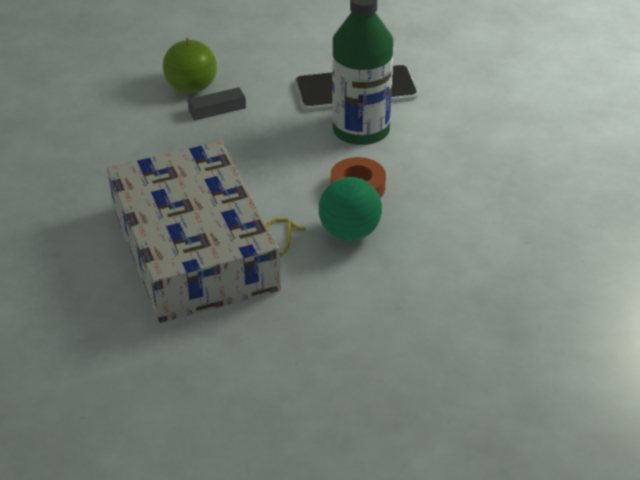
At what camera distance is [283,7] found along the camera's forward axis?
1638mm

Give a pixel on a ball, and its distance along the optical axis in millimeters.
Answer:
[350,209], 1242 millimeters

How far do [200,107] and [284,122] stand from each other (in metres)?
0.100

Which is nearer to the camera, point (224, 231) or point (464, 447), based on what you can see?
point (464, 447)

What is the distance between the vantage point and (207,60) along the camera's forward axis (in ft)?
4.784

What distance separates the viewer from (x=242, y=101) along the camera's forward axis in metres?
1.457

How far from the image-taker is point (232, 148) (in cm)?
140.8

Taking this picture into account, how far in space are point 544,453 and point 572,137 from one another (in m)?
0.470

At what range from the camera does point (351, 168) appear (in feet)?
4.442

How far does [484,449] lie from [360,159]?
0.405 metres

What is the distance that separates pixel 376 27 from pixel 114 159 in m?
0.334

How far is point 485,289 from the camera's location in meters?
1.232

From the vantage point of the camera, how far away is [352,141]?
1410 mm

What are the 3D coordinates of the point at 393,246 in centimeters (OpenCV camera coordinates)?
(7.7, 0.7, 128.1)

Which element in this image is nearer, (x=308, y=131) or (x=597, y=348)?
(x=597, y=348)

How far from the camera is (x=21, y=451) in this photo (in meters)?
1.083

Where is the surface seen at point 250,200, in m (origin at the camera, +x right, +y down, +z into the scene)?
(-0.071, -0.040, 1.249)

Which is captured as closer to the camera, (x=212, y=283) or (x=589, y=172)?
(x=212, y=283)
